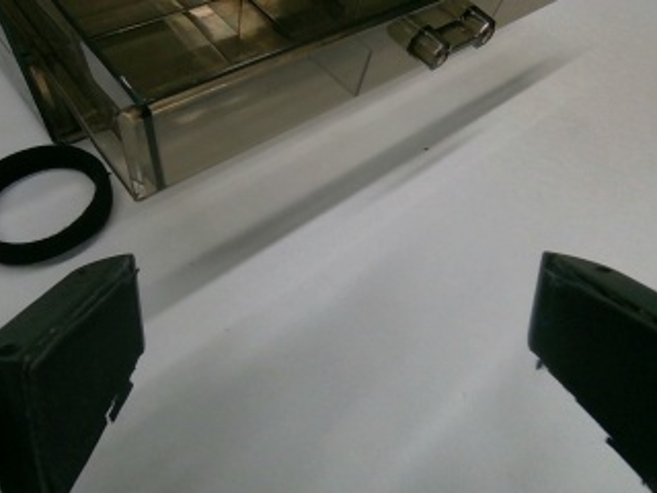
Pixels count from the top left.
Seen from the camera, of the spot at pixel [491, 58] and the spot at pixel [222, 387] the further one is the spot at pixel [491, 58].
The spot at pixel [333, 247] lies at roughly 15.7 centimeters from the camera.
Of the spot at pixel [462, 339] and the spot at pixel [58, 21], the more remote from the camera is the spot at pixel [462, 339].
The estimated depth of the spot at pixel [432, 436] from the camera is 12.8 centimeters.
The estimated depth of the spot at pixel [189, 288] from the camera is 13.8 centimeters.
